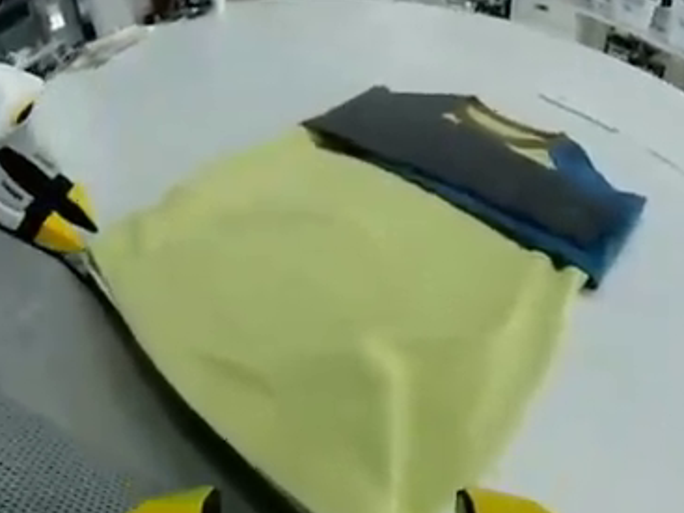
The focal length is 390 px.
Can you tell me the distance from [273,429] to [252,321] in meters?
0.075

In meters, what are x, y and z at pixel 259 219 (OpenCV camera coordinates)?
(-0.066, -0.031, 0.314)

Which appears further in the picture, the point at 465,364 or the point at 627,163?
the point at 627,163

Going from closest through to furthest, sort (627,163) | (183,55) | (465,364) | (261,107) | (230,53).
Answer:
1. (465,364)
2. (627,163)
3. (261,107)
4. (230,53)
5. (183,55)

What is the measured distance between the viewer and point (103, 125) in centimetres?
55.5

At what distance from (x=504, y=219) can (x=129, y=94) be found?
0.718 m

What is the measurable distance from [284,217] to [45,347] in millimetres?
224

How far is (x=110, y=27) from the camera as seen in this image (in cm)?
461.0

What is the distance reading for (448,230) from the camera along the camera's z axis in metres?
0.291

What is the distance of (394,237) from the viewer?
28.7 centimetres

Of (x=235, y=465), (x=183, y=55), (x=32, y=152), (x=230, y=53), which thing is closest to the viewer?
(x=235, y=465)

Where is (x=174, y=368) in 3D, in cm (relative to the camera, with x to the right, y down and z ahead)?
(-10.4, 6.6, 22.1)

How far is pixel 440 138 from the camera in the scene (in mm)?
386

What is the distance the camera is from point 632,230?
289mm

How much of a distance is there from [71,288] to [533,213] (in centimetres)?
39.7

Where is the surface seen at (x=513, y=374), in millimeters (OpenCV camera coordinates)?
(96, 62, 198)

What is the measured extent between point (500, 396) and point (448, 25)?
3.040 ft

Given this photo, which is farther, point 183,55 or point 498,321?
point 183,55

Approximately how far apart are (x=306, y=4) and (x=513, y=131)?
1074 millimetres

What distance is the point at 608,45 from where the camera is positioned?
10.740ft

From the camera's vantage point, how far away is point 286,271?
10.64 inches

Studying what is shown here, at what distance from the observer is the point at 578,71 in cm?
61.9

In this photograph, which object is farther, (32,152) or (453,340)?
(32,152)
